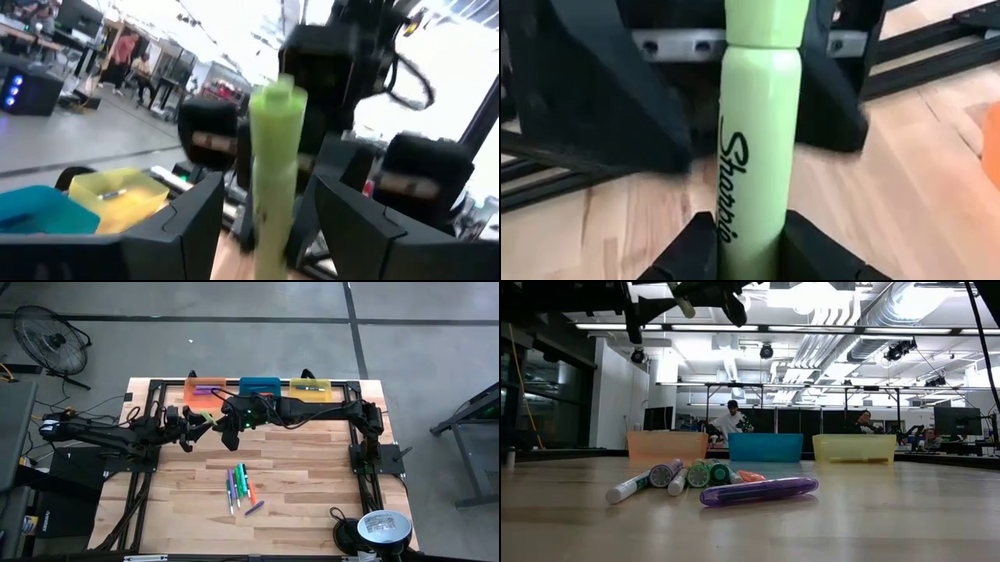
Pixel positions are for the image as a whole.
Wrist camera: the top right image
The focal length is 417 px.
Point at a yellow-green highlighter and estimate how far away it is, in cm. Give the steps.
Location: (756, 146)
Edge pixels: (718, 155), (792, 158)
Apparent span = √((792 - 718)² + (158 - 155)²) = 74 px
Physical span ≈ 1.5 cm
Depth = focal length · physical span / apparent span = 417 · 1.5 / 74 = 8.5 cm
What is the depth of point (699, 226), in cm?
9.5
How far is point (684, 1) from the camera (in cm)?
15.2
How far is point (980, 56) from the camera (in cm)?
46.5
